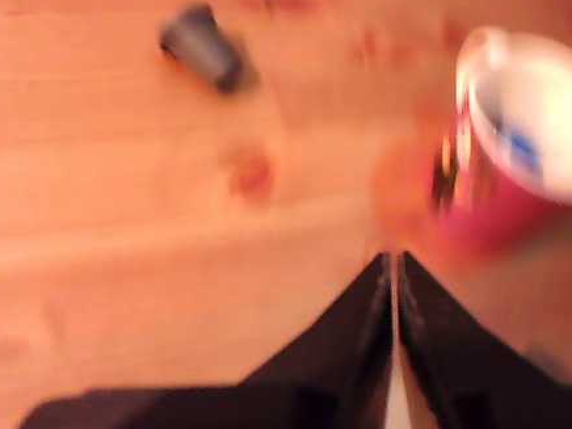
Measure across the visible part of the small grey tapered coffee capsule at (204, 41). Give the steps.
Real span ≈ 4.3 cm
Edge pixels: (174, 19), (241, 68)
Span in the image = sqrt((241 - 174)^2 + (68 - 19)^2) = 83 px
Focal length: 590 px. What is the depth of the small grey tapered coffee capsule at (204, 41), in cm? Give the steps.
Distance = focal length * real span / span in the image = 590 * 4.3 / 83 = 30.6 cm
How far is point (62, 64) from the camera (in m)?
0.324
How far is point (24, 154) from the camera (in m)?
0.289
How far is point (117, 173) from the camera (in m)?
0.296
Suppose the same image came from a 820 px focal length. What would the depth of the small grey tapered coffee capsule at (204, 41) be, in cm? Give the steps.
Distance = focal length * real span / span in the image = 820 * 4.3 / 83 = 42.5 cm
